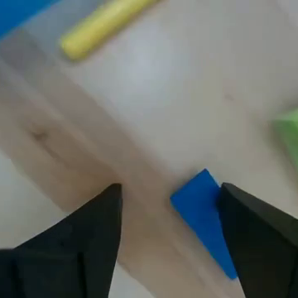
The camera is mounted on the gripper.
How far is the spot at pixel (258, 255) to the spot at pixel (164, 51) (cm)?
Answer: about 7.5 cm
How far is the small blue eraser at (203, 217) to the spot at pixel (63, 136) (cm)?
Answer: about 6.1 cm
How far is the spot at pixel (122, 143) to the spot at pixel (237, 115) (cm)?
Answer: about 4.9 cm
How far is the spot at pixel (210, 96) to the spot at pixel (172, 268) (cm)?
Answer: about 6.8 cm
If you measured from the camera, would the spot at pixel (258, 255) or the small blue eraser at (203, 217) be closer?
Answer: the spot at pixel (258, 255)
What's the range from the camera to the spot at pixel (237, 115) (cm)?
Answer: about 11.1 cm
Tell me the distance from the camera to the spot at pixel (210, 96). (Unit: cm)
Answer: about 10.7 cm
